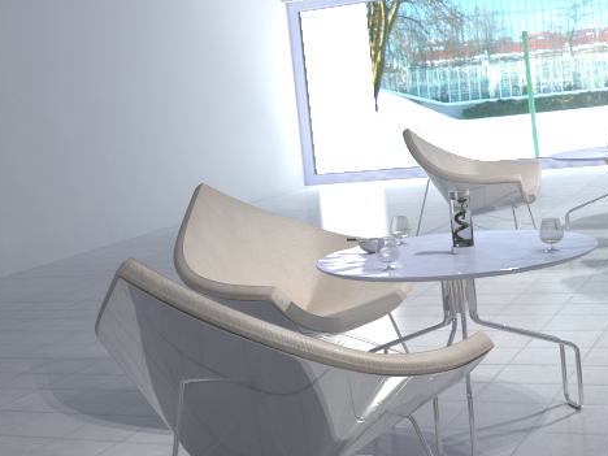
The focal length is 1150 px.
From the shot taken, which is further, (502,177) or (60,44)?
(60,44)

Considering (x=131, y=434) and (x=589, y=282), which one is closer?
(x=131, y=434)

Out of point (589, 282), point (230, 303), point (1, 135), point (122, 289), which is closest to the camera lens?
point (122, 289)

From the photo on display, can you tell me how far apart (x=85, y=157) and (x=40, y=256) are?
0.98 m

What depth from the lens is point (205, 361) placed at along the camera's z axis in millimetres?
2422

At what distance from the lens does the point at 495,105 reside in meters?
13.5

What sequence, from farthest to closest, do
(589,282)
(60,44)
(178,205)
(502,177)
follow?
(178,205) → (60,44) → (502,177) → (589,282)

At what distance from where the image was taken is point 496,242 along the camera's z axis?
3608 millimetres

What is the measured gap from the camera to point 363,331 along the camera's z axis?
5.02 metres

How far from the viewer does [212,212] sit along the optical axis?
14.0 ft

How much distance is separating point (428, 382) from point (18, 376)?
2.73 m

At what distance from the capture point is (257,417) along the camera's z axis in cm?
249

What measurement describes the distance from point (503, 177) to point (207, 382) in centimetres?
425

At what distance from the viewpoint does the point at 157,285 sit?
2355 millimetres

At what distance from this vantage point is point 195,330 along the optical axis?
7.76ft

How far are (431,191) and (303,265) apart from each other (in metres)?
6.46

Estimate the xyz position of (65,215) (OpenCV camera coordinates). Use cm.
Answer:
(-181, -10, 862)

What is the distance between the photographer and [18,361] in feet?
16.6

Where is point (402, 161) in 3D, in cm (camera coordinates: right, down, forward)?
(117, -80, 1401)

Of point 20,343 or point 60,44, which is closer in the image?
point 20,343

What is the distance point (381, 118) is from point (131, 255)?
6.27m

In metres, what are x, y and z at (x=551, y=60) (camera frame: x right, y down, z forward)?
(2.74, -1.87, 13.14)

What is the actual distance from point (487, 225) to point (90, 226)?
3054 mm
